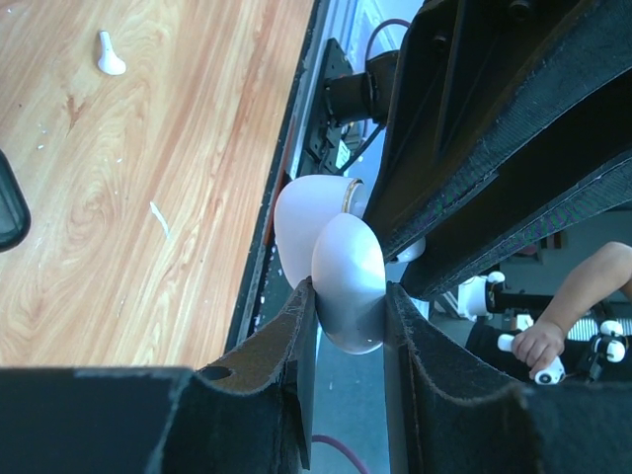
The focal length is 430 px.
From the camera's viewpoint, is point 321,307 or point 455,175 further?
point 321,307

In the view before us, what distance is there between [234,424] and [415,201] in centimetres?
8.2

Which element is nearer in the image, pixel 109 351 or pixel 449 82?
pixel 449 82

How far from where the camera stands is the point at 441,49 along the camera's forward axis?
0.13 metres

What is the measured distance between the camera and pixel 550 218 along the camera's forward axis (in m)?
0.11

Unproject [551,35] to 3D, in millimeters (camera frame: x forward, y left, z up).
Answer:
(82, -48, 41)

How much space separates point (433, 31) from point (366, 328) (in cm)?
9.4

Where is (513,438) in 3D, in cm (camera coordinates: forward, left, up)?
(4.0, -1.9, -2.0)

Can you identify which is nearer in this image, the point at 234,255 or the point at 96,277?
the point at 96,277

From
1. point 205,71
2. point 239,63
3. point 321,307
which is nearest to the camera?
point 321,307

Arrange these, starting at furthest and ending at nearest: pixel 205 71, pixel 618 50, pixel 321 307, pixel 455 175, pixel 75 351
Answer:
1. pixel 205 71
2. pixel 75 351
3. pixel 321 307
4. pixel 455 175
5. pixel 618 50

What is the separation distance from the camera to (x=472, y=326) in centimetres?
98.3

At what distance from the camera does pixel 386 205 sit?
12.5 centimetres

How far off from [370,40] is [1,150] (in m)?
0.61

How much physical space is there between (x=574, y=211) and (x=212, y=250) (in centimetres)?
34.8

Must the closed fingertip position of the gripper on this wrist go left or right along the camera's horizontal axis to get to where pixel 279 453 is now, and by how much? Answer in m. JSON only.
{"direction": "left", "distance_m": 0.018}

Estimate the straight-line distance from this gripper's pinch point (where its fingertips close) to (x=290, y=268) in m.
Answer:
0.02

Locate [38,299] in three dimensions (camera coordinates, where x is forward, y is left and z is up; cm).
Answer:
(28.5, 17.4, -4.0)

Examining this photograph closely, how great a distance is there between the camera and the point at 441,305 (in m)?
1.06

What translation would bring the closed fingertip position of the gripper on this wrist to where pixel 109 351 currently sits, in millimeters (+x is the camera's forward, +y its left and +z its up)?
(173, 162, -64)

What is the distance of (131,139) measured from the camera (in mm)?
348

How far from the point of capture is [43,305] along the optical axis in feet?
0.94

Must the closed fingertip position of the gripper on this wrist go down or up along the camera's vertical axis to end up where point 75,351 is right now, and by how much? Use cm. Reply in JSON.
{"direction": "down", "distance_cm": 5.8}

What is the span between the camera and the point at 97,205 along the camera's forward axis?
0.32 meters

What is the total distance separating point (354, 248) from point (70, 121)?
27.2cm

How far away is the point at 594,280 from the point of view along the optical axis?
2.920ft

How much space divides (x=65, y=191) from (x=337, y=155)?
1.273 ft
